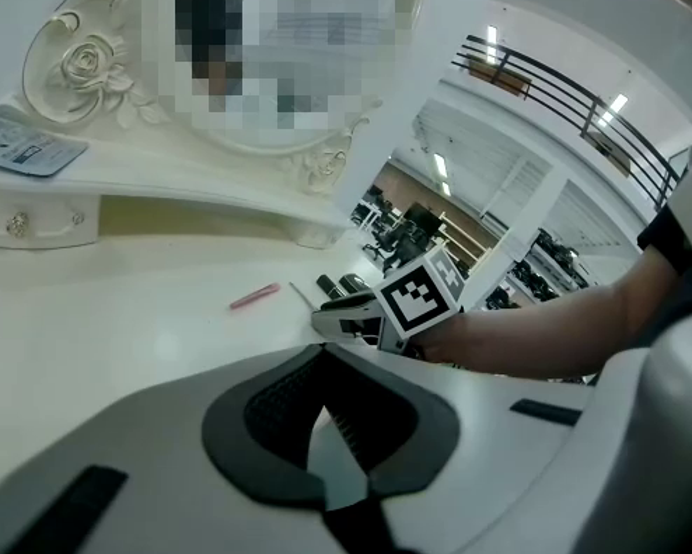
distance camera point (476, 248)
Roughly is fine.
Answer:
432 centimetres
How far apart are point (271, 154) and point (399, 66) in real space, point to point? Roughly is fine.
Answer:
43 centimetres
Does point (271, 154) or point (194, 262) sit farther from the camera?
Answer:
point (271, 154)
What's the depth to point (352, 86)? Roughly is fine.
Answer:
37 centimetres
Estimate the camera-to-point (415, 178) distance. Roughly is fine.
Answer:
424 centimetres
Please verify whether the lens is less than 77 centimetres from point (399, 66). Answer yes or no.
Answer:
yes
